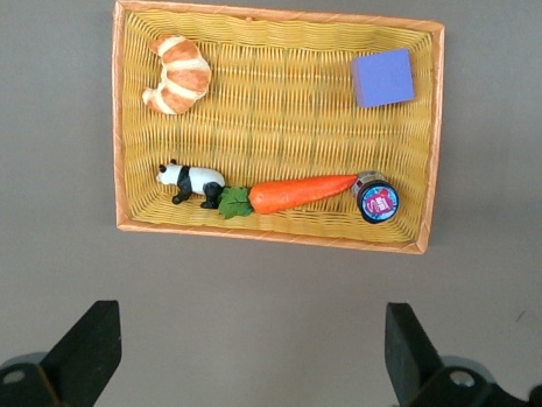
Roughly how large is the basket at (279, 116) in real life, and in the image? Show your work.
True span ≈ 39.8 cm
Edges: (113, 115), (438, 137)
Span in pixels = sqrt((438 - 113)^2 + (137 - 115)^2) = 326 px
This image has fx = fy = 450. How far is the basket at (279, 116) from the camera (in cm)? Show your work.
Depth = focal length * true span / span in pixels = 450 * 39.8 / 326 = 54.9 cm
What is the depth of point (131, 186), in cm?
58.6
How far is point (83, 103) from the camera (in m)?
0.62
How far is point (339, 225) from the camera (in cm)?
59.4
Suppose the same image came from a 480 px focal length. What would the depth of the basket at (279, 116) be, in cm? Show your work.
Depth = focal length * true span / span in pixels = 480 * 39.8 / 326 = 58.6 cm
